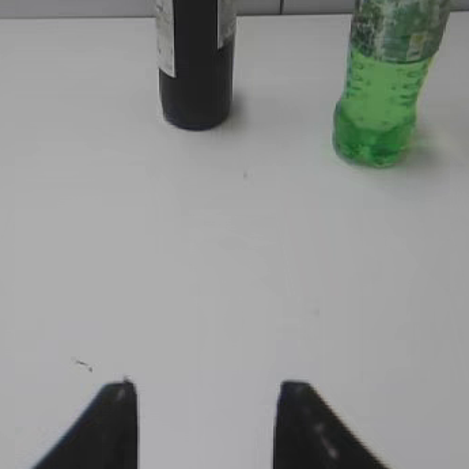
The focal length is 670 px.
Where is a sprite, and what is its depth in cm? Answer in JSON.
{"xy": [389, 65], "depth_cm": 43.3}
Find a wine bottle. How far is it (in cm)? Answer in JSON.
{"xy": [195, 29], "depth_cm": 47.2}
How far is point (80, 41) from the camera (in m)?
0.609
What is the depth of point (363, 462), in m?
0.089
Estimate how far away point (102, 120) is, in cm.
53.2
